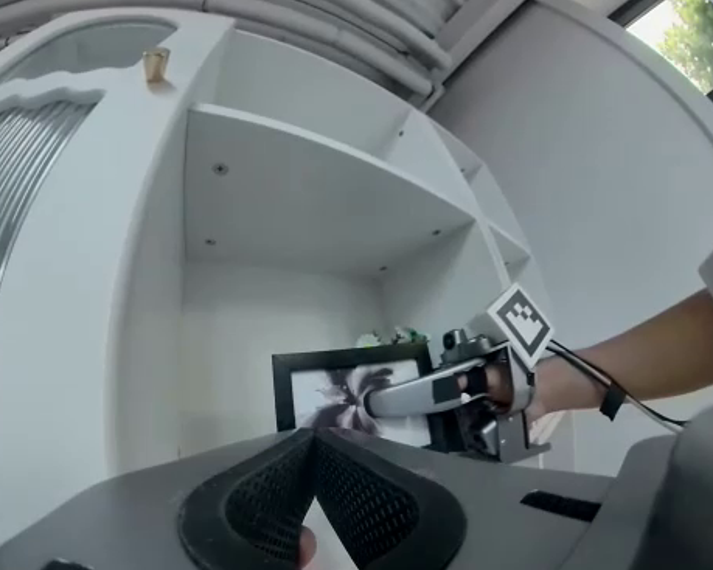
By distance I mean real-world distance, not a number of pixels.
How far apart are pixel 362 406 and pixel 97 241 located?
19.8cm

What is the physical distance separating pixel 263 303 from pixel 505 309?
1.029 ft

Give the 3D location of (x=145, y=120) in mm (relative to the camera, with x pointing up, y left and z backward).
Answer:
(104, 116, -90)

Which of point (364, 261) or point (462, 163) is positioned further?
point (462, 163)

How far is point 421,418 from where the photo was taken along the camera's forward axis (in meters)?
0.190

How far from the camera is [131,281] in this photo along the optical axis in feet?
0.224

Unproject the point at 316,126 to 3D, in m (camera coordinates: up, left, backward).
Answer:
(0.355, 0.076, -0.475)

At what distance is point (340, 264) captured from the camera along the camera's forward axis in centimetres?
42.3

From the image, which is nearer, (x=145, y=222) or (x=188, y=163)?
(x=145, y=222)

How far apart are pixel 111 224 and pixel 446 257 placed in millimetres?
422

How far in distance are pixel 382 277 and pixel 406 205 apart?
0.705ft

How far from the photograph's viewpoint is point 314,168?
225 mm

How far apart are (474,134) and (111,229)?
133.8cm

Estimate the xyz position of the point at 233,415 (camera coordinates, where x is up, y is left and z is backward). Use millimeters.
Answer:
(-172, 156, -250)

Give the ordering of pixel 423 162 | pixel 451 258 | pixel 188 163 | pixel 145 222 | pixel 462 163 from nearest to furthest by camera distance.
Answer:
pixel 145 222
pixel 188 163
pixel 451 258
pixel 423 162
pixel 462 163

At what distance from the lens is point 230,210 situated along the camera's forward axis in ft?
0.796

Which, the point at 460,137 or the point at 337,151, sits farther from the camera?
the point at 460,137

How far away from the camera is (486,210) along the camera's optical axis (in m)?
0.638

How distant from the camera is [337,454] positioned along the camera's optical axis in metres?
0.079

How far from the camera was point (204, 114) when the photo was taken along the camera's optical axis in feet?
0.463

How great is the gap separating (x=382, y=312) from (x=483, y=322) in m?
0.285

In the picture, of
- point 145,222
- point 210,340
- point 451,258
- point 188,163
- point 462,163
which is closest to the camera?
point 145,222

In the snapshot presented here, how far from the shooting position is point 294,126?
7.39 inches
